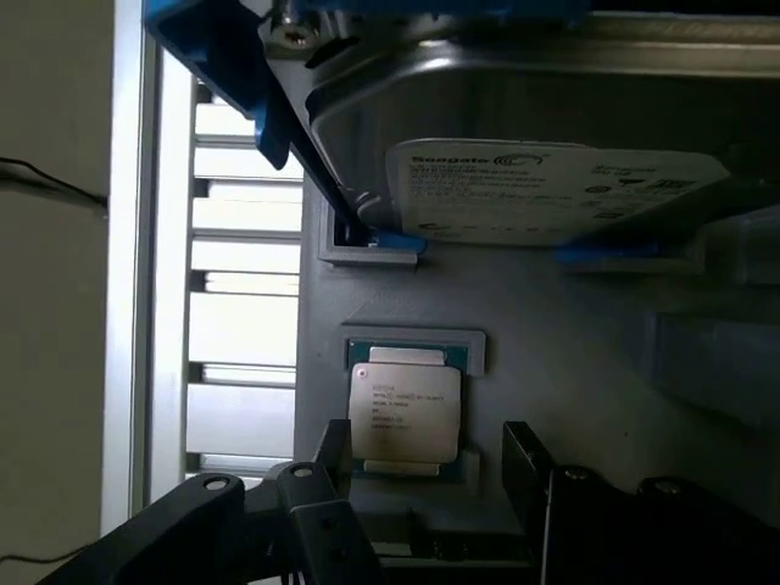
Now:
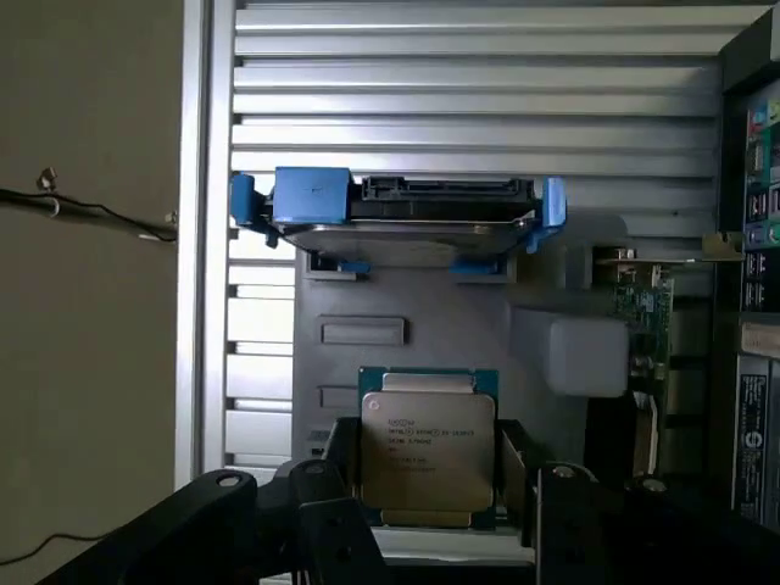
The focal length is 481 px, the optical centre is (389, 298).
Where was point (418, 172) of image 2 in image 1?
hidden
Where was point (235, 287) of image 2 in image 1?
[203, 274]
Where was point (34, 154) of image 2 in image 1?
out of view
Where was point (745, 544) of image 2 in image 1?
on the gripper
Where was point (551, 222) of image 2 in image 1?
out of view
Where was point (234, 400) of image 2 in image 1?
[200, 455]
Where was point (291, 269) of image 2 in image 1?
[296, 248]
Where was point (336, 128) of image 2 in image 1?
hidden
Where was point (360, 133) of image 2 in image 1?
hidden
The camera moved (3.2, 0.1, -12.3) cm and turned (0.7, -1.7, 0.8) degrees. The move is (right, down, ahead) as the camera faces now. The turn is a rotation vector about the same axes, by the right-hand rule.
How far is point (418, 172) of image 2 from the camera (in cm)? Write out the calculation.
Same point in image 1: hidden, so can't triangulate
Estimated depth ≈ 32.1 cm
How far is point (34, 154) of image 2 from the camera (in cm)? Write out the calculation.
Same point in image 1: out of view, so can't triangulate
Estimated depth ≈ 124.0 cm
